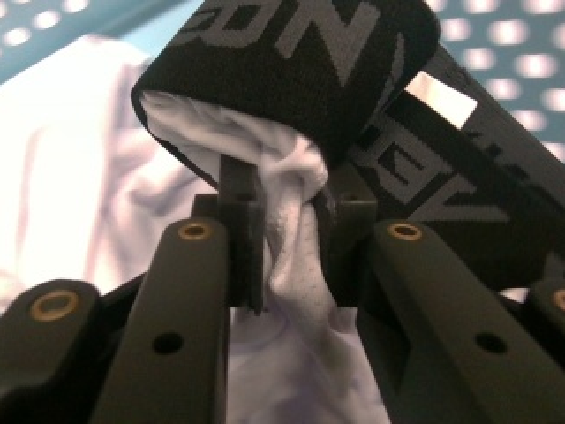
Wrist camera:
Q: Checking: how far is the spot at [292, 195] from my camera right now in cm? Number only.
A: 9.6
Q: Checking: how far is the spot at [332, 184] from my camera right now in cm? Number only.
A: 9.0
Q: Checking: how far is the spot at [246, 177] from my camera right now in cm? Number only.
A: 9.1
Q: Checking: how far is the spot at [323, 265] from my camera right now in cm? Number only.
A: 9.3
Q: Checking: how far is the spot at [195, 108] from my camera right now in cm? Number only.
A: 9.5
Q: Checking: how far is the spot at [210, 251] from my camera right now in cm? Number only.
A: 7.2
